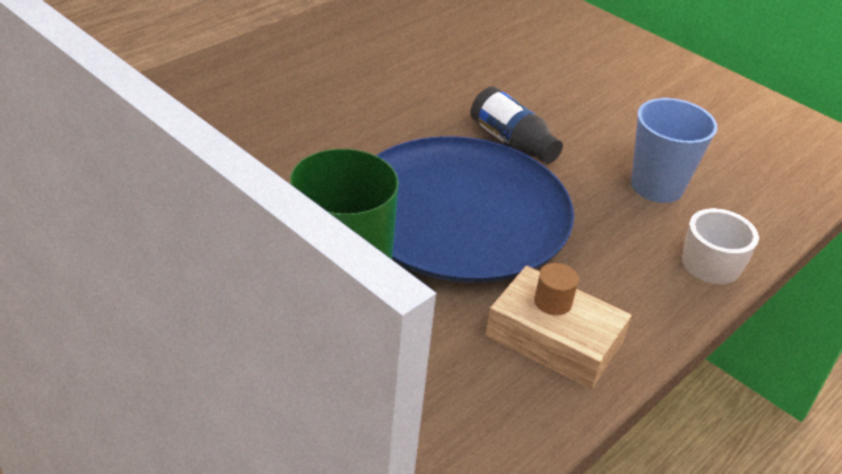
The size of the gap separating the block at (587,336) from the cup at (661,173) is 20.5 centimeters.
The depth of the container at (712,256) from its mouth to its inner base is 4.1 centimeters.
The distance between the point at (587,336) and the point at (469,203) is 23.2 centimeters.
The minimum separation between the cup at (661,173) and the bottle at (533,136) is 7.7 centimeters.
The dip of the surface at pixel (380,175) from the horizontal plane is 90 degrees.
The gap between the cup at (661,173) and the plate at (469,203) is 8.6 centimeters.
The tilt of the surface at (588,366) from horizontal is 90 degrees.
